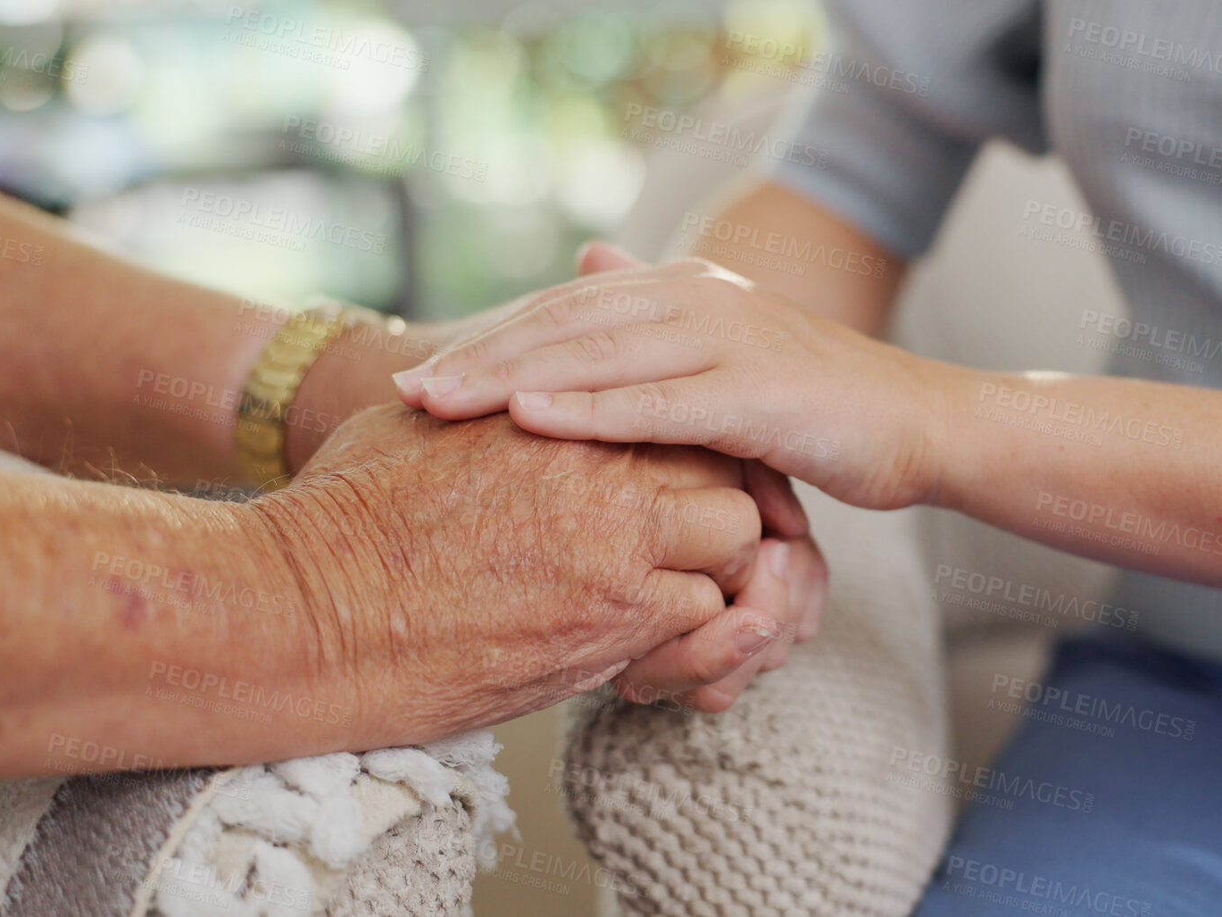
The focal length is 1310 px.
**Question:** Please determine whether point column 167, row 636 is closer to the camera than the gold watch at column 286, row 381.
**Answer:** Yes

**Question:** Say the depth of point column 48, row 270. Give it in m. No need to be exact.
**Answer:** About 0.38m

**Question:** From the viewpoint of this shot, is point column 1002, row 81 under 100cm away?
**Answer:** Yes

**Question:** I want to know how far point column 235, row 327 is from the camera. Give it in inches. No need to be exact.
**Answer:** About 16in

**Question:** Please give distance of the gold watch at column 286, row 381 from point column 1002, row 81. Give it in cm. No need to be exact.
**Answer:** About 28cm

